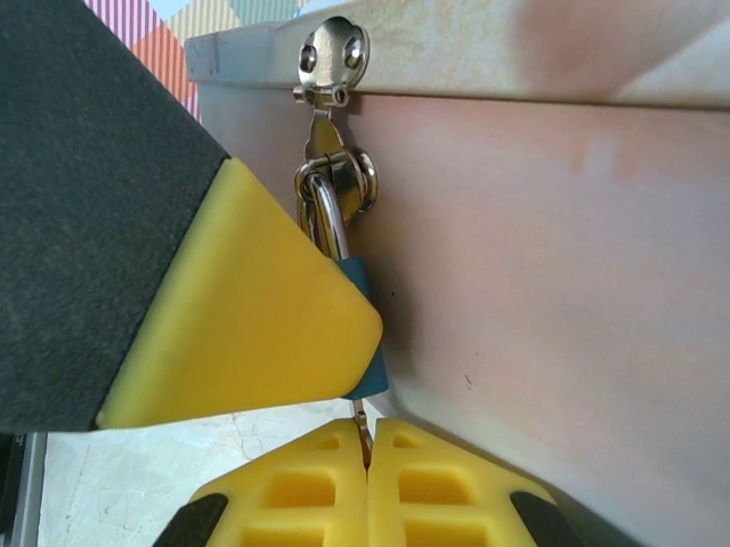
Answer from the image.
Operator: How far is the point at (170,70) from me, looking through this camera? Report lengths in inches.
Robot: ~23.8 in.
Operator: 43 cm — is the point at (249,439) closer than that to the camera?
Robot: Yes.
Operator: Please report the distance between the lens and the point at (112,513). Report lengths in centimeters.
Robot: ~26.9 cm.
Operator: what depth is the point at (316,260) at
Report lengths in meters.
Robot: ~0.065 m.
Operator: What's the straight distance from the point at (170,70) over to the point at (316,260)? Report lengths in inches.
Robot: ~25.8 in.
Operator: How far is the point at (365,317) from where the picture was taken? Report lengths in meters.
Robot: ~0.076 m.
